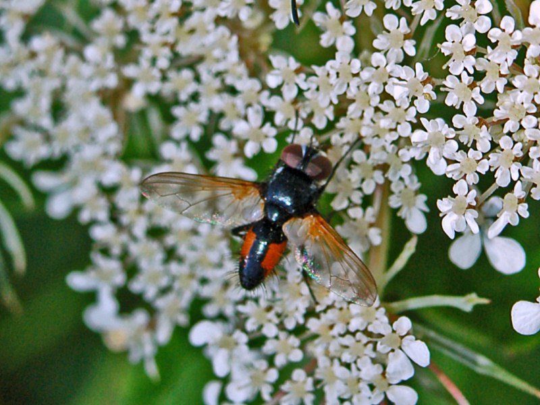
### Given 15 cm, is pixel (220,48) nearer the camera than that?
Yes

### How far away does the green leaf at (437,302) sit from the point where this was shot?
Somewhere near 6.6 cm.

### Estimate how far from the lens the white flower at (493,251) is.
I'd estimate 6.8 cm.

